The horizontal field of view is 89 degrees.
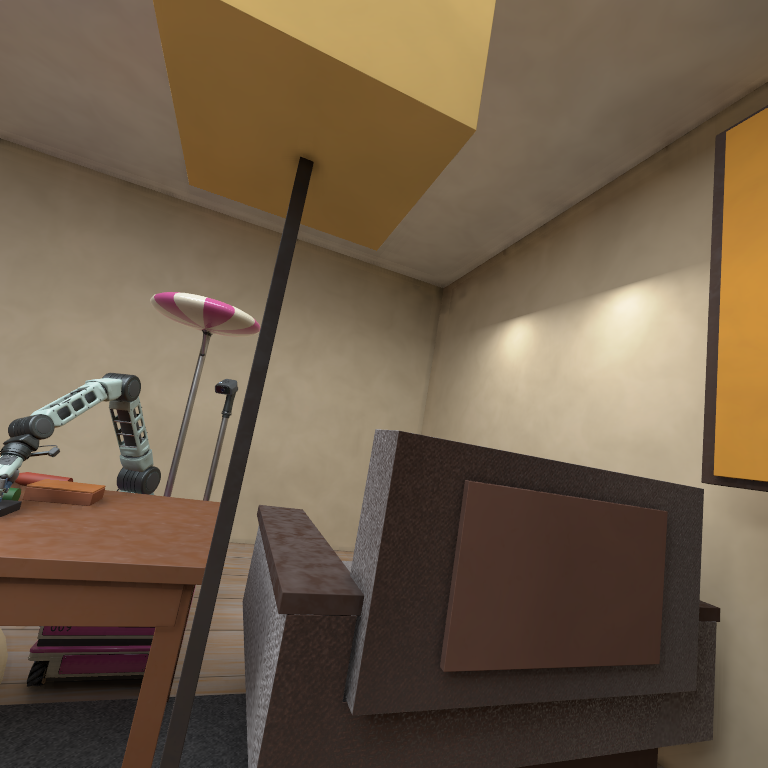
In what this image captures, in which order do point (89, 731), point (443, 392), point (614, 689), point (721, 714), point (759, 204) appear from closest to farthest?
1. point (614, 689)
2. point (89, 731)
3. point (759, 204)
4. point (721, 714)
5. point (443, 392)

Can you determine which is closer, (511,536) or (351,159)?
(351,159)

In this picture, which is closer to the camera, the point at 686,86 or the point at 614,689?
the point at 614,689

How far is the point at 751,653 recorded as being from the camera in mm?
1508

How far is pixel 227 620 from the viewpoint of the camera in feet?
7.504

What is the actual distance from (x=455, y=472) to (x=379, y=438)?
23.9 centimetres

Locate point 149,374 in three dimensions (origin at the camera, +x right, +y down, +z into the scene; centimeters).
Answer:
(-219.1, -8.9, 363.2)

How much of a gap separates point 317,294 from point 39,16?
2.642 meters

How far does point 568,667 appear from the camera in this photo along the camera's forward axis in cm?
114.8

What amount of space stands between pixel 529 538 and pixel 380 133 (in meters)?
1.078

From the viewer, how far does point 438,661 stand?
1.006 meters

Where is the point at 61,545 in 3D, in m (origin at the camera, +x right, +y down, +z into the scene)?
(-0.753, 0.377, 0.908)

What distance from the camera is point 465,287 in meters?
4.323

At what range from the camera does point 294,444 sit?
13.267ft

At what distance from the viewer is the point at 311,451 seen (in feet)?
13.449

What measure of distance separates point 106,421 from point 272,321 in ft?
11.682

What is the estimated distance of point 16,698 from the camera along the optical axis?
145.7 centimetres

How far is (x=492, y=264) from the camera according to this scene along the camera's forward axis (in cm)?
389.8

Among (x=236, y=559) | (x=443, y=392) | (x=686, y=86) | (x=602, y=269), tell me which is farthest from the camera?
(x=443, y=392)

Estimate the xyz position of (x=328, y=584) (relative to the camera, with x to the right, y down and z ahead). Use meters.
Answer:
(-0.148, 0.533, 1.034)

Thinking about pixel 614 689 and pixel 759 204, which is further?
pixel 759 204

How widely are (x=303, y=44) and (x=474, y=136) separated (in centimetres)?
232.4

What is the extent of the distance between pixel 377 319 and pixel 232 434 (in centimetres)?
200.1
